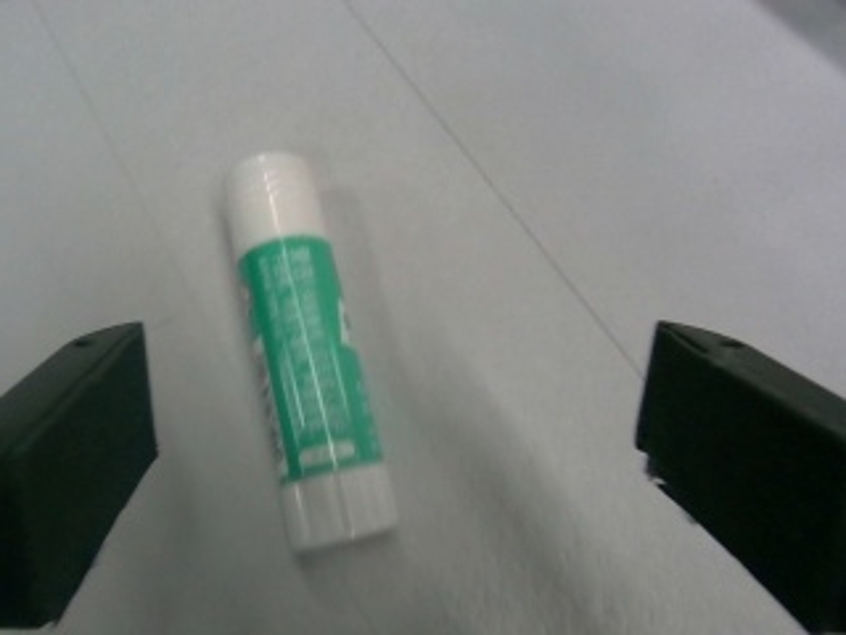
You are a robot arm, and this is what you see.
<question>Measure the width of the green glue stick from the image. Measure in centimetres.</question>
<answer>For the green glue stick, the width is 2.4 centimetres.</answer>
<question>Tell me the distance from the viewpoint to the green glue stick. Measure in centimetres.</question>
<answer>Relative to the camera, the green glue stick sits at a depth of 14.2 centimetres.</answer>
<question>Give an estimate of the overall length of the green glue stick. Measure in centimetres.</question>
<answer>At full length, the green glue stick measures close to 10.7 centimetres.</answer>
